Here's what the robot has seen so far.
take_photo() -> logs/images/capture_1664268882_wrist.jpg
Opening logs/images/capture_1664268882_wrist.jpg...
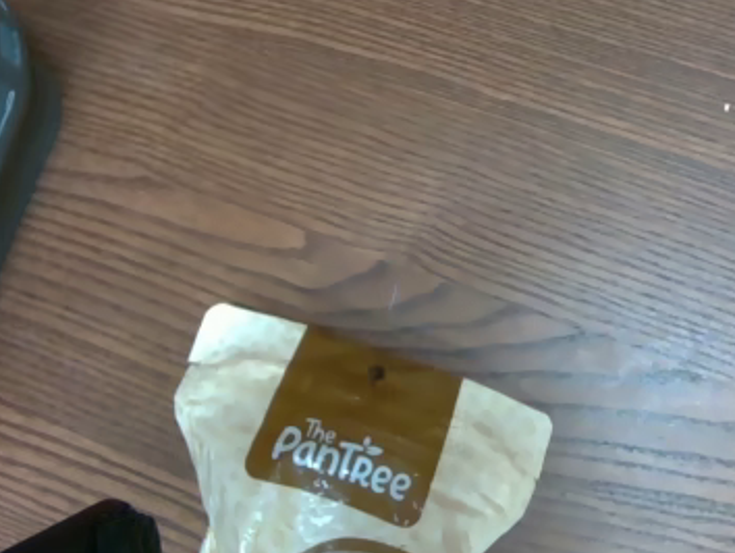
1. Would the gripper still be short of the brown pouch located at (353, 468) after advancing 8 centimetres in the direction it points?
Yes.
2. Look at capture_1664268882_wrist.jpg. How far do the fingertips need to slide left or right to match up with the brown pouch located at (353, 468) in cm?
left by 4.2
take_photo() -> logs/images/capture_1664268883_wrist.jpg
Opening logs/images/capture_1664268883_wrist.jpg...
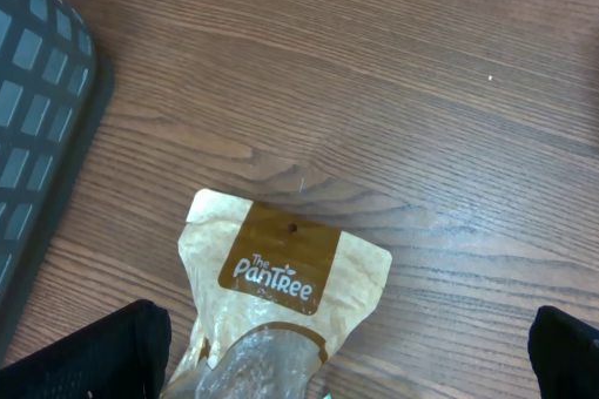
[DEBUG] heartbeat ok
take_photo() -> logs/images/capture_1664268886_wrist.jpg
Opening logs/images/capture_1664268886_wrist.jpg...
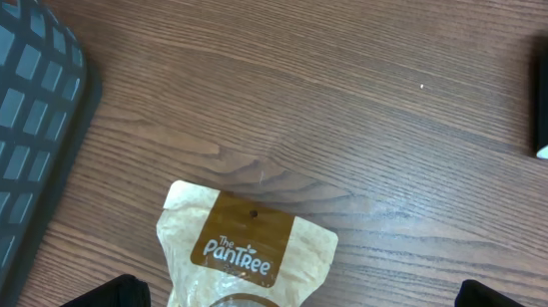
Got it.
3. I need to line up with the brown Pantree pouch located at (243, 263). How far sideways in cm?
left by 4.2
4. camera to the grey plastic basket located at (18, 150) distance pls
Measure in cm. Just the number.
23.5
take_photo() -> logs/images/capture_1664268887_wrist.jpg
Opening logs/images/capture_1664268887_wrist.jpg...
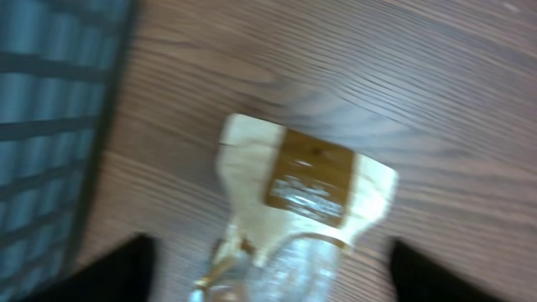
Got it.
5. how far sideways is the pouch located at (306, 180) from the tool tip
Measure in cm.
right by 3.0
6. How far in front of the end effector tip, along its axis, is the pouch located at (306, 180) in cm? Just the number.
11.1
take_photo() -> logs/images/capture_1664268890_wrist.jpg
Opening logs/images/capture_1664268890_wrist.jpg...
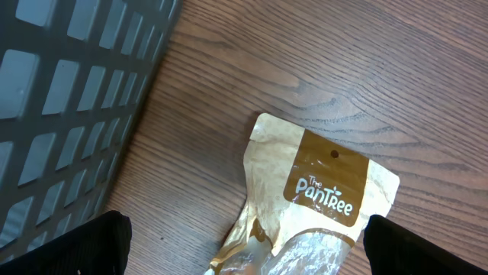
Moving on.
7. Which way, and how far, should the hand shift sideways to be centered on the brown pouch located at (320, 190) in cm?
right by 6.5
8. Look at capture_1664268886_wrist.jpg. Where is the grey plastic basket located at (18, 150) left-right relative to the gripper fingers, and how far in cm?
left by 20.5
